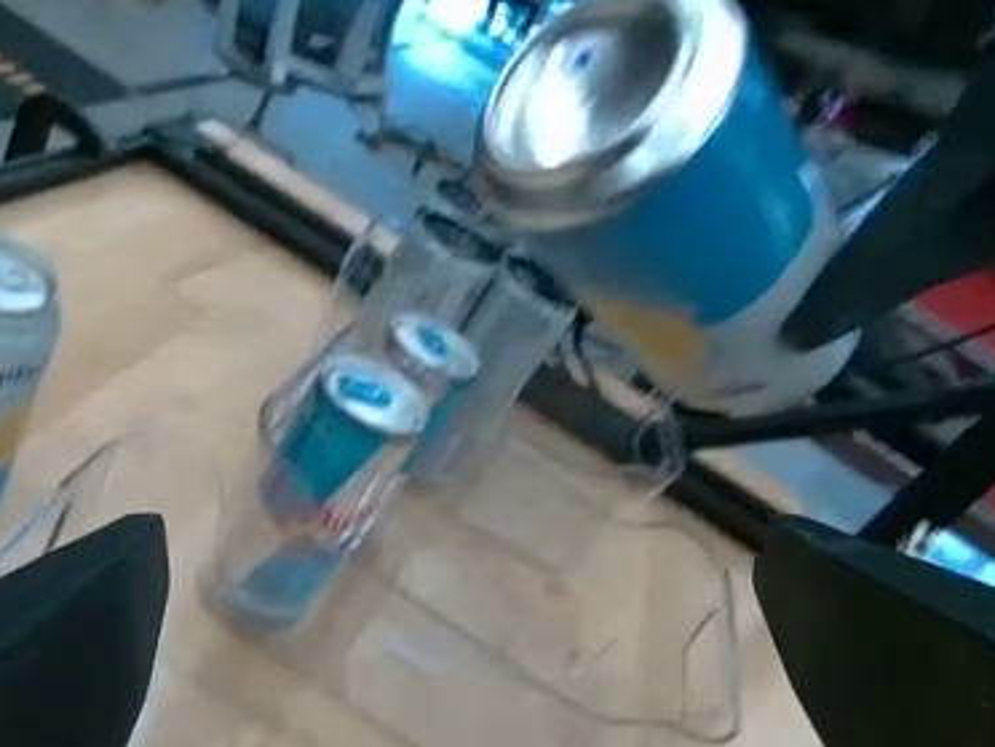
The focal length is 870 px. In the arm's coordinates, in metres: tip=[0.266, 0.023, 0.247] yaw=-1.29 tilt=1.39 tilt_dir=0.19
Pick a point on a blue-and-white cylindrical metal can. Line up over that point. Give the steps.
Blue-and-white cylindrical metal can: pixel (645, 172)
Going straight down, the gripper lands: below the image
Error right in the image ≈ 0.026 m
Error up in the image ≈ 0.090 m
Image right, in the arm's axes = (cos(yaw), sin(yaw)) = (cos(-1.29), sin(-1.29)) = (0.277, -0.961)
Image up, in the arm's axes = (-sin(yaw), cos(yaw)) = (0.961, 0.277)
Move = error right × image right + error up × image up = 0.026 × (0.277, -0.961) + 0.090 × (0.961, 0.277) = (0.094, 0.000) m
Goal = tip + move = (0.266, 0.023) + (0.094, 0.000) = (0.360, 0.023) m
Distance to move = √(0.094² + 0.000²) = 0.094 m
Lined up before moving (within 0.02 m)? 0.094 ≥ 0.02, so no
